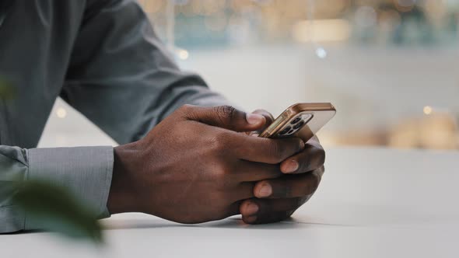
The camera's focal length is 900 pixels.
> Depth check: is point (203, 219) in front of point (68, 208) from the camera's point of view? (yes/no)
no
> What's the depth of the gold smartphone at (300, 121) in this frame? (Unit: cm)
73.3 centimeters
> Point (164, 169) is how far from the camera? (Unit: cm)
73.8 centimeters
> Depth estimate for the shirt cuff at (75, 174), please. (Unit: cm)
72.5 centimeters
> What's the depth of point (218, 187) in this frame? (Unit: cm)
72.8 centimeters
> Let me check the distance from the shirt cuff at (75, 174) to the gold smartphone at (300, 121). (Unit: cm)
18.7 centimeters
